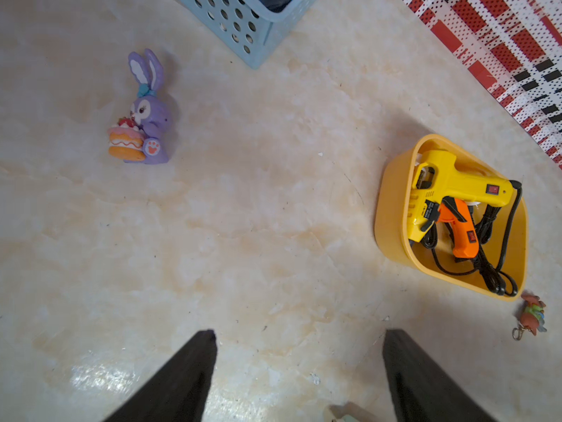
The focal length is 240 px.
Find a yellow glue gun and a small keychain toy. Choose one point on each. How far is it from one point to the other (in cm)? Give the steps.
Yellow glue gun: pixel (439, 182), depth ~ 27.4 cm
Small keychain toy: pixel (135, 136), depth ~ 18.8 cm
Gap in the image plane ~ 29.4 cm
Depth gap = 27.4 - 18.8 = 8.6 cm
Straight-line distance = sqrt(gap in the image plane**2 + depth gap**2) = sqrt(29.4**2 + 8.6**2) = 30.6 cm
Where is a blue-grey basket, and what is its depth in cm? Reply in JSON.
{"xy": [249, 28], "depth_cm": 22.1}
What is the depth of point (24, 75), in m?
0.19
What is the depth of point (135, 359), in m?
0.20
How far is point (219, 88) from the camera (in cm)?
25.8
